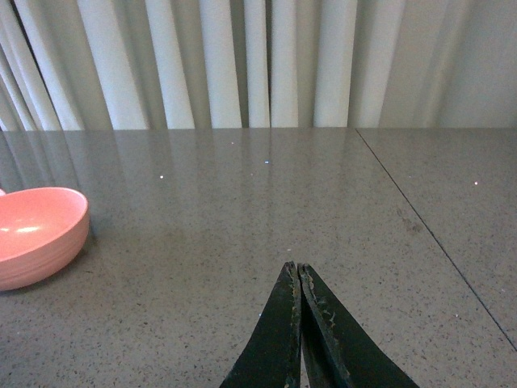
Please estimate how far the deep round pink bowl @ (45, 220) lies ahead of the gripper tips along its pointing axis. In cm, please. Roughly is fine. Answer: 23 cm.
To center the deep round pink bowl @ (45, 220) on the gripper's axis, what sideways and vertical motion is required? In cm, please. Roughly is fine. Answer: Left: 26 cm, down: 14 cm.
